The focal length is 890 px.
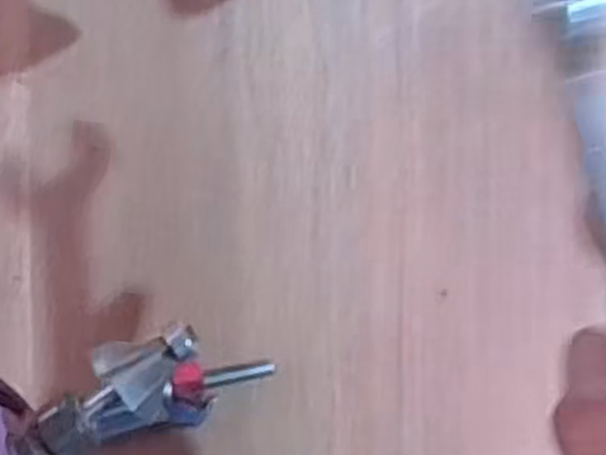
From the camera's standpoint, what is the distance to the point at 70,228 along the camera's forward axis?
342mm

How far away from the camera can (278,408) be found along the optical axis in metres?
0.380

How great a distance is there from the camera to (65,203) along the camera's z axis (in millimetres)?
340

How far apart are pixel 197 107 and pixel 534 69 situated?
0.142m

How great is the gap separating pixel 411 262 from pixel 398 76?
0.077 meters

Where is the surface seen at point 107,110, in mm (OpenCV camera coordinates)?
(-76, -45, 336)

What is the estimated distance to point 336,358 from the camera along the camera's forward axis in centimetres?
38.3

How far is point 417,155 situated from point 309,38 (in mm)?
66

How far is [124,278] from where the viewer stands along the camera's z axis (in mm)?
350

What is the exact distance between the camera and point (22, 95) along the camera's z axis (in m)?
0.327

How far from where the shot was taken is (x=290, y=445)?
0.385 meters

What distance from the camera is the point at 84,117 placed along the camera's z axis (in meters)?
0.335

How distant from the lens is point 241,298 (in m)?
0.367

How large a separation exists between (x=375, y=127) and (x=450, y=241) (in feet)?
0.190

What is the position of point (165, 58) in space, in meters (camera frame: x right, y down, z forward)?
(-0.053, -0.065, 0.337)

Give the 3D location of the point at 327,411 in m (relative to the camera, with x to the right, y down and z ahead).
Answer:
(0.009, 0.074, 0.386)
